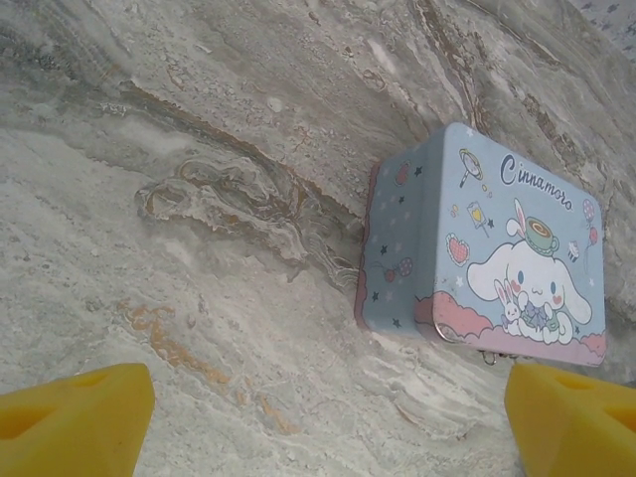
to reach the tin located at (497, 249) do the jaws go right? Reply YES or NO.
YES
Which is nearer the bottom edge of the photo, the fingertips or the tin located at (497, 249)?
the fingertips
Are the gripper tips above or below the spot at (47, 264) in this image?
below
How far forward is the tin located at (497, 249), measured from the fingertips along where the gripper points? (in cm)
13.9 cm
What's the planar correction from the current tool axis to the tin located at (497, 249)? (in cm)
right 10.1 cm; down 3.4 cm
